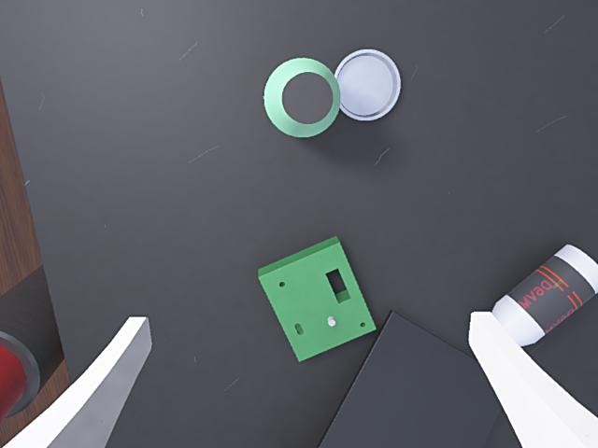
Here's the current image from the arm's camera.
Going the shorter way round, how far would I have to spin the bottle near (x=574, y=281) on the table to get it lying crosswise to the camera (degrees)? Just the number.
42
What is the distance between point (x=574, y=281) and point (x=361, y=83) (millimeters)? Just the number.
247
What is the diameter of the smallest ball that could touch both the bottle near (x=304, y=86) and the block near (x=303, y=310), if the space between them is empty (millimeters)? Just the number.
98
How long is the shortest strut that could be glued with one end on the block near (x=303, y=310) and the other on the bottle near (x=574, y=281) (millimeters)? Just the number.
91
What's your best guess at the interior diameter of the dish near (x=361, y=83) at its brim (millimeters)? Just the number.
50
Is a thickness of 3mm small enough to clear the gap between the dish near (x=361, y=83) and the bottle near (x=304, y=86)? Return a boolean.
True
